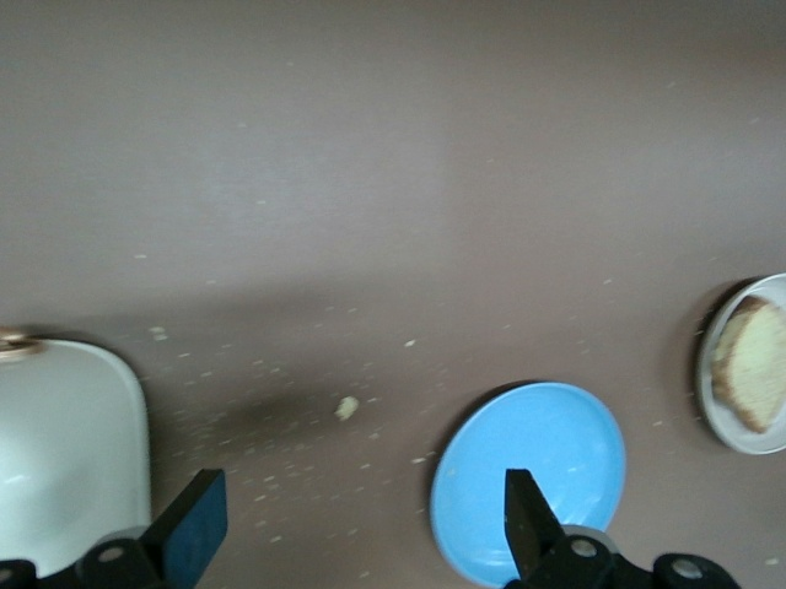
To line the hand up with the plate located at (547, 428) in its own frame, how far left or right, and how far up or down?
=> In the gripper's own frame, pointing the fingers straight at the plate located at (547, 428) calls for a shift of 15.3 cm to the right and 8.6 cm down.
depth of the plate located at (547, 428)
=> Close to 45.3 cm.
